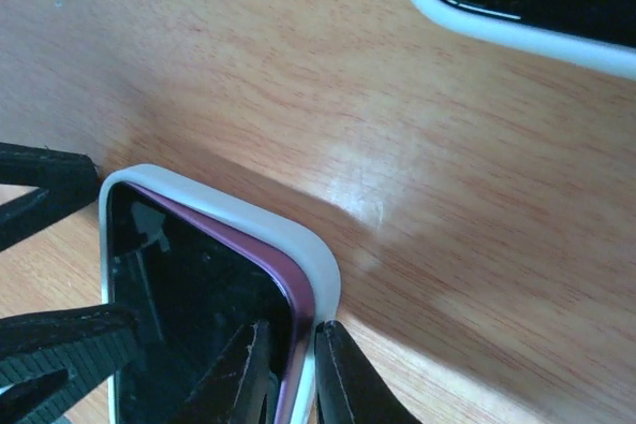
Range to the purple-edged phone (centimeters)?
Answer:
10.6 cm
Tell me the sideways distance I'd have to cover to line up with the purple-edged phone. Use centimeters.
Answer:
left by 2.4 cm
